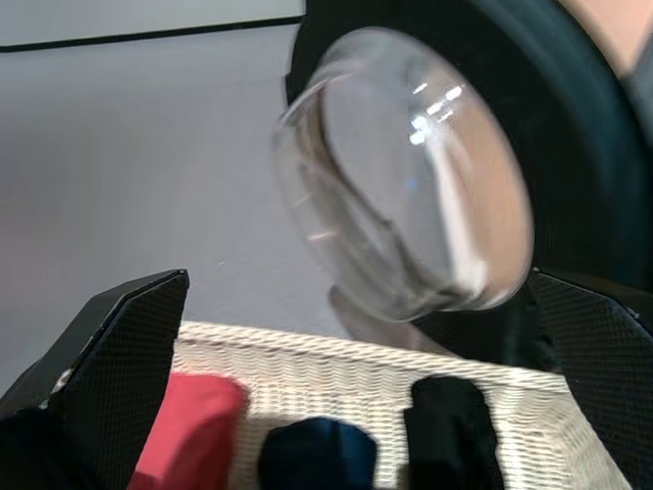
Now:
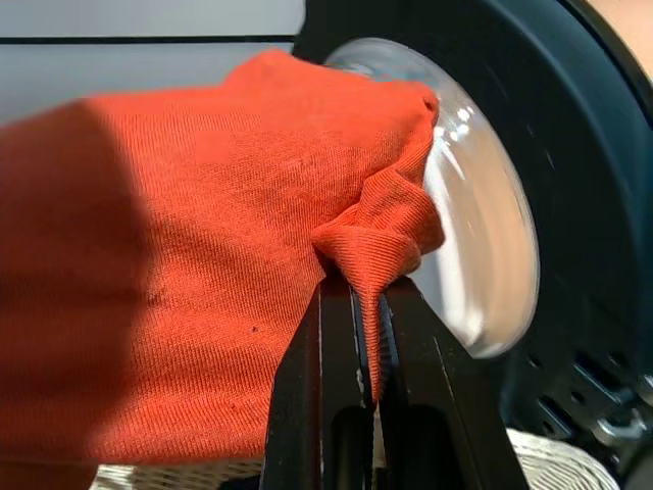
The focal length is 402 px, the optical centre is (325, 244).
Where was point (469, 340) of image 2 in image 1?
[475, 292]
